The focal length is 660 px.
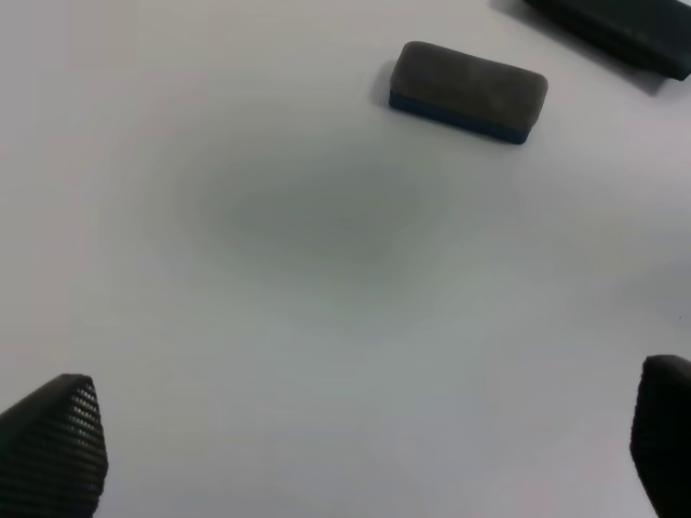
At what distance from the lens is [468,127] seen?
49.5cm

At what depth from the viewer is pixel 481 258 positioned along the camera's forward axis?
17.14 inches

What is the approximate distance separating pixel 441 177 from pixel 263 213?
129 mm

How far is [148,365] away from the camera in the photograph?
1.247 feet

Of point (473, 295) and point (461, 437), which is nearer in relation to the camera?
point (461, 437)

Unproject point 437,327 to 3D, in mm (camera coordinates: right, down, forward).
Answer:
(55, 41, 405)

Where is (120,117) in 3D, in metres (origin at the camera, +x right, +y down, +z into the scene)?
(-0.166, -0.105, 0.483)

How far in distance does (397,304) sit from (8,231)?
0.252m

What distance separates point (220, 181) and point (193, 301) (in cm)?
9.5

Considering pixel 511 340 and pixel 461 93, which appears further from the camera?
pixel 461 93

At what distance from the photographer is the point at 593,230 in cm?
45.4

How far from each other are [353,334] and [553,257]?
0.147 metres

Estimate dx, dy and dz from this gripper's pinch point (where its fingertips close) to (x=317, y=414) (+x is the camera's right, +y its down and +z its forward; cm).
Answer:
(-2.1, 5.9, 25.0)

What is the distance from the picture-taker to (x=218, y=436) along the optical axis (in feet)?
1.182

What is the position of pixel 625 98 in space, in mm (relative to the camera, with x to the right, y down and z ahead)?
(219, -128, 526)

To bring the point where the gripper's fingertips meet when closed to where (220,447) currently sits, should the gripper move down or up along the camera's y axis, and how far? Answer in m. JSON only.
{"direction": "down", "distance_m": 0.073}

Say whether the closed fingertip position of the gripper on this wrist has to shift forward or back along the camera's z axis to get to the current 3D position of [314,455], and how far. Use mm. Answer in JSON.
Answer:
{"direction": "forward", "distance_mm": 238}

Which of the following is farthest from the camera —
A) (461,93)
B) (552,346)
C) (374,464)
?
(461,93)

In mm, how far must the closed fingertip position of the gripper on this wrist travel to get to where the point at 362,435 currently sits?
255

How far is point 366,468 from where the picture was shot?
0.356 metres

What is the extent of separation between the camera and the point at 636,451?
0.121 metres

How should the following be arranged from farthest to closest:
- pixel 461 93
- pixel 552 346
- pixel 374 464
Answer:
pixel 461 93 > pixel 552 346 > pixel 374 464

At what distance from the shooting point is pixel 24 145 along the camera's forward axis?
1.517ft

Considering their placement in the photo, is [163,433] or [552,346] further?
[552,346]

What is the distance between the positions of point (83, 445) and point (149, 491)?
25.4cm

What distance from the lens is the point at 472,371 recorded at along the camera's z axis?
39.0 centimetres

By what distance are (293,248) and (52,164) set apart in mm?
178
